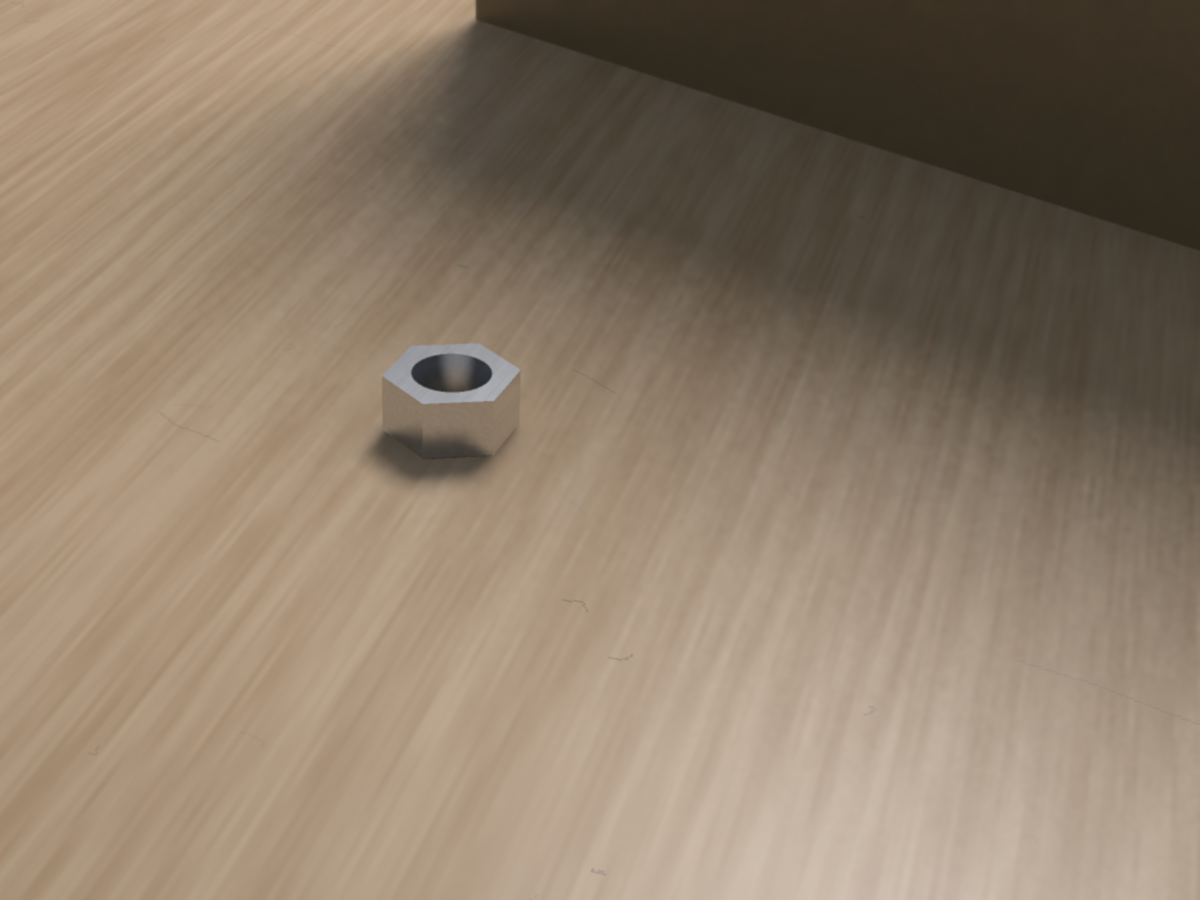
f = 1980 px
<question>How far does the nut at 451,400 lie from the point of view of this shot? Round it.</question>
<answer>12 inches</answer>
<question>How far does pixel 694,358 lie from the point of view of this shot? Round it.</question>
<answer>14 inches</answer>
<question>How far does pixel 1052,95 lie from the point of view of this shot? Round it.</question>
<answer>16 inches</answer>
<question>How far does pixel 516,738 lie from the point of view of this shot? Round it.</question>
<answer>10 inches</answer>
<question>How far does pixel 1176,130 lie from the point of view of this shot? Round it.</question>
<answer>15 inches</answer>
